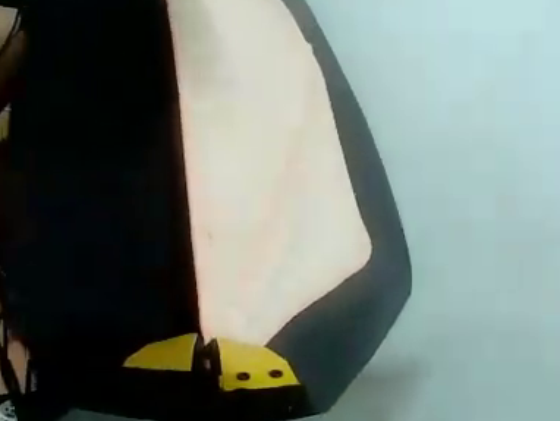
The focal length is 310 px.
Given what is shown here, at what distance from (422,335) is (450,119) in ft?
1.608

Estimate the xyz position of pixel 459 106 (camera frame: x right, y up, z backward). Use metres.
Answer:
(0.416, 0.219, -0.583)

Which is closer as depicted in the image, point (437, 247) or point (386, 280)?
point (386, 280)

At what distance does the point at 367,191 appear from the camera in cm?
51.4

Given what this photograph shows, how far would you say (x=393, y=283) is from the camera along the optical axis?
0.509 meters

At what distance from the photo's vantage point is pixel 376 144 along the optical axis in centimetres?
71.4

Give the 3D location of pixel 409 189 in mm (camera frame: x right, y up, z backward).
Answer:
(303, 43, -672)

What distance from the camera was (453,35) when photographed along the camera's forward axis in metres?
0.561

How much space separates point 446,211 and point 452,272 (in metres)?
0.133

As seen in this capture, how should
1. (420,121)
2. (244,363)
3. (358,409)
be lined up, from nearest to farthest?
(244,363) → (420,121) → (358,409)

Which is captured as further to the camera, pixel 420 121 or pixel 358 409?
pixel 358 409

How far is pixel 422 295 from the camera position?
65.4cm

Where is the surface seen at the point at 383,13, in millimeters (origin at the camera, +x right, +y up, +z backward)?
(297, 493, -655)

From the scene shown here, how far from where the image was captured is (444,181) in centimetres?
62.1

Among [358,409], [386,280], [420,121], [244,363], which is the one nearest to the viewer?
[244,363]

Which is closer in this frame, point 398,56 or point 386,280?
point 386,280

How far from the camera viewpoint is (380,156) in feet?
2.327

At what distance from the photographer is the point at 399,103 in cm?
67.0

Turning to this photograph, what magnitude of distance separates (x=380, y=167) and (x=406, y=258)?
20.7cm

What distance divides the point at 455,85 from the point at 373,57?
0.224 meters

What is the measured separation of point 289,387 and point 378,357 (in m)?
0.760

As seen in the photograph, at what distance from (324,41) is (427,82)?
10.86 inches

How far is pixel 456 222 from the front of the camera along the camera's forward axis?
60.7 cm
